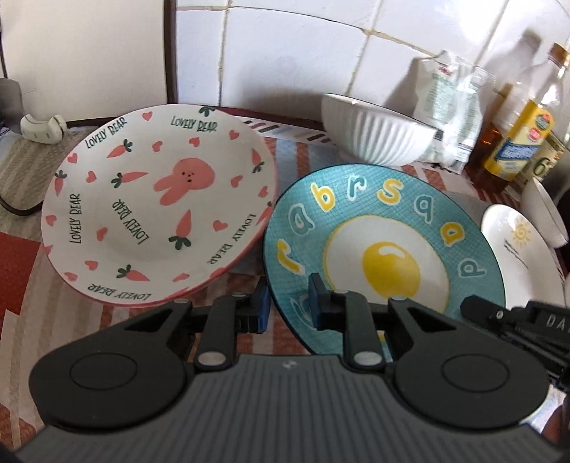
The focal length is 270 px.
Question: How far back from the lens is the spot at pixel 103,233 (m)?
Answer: 0.173

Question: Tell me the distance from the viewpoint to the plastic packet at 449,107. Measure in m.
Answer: 0.255

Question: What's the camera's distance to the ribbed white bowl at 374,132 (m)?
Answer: 0.220

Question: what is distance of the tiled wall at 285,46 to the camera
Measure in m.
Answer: 0.242

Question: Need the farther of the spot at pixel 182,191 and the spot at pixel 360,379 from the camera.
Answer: spot at pixel 182,191

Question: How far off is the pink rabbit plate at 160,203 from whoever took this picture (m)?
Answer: 0.200

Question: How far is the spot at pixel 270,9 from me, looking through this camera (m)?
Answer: 0.204

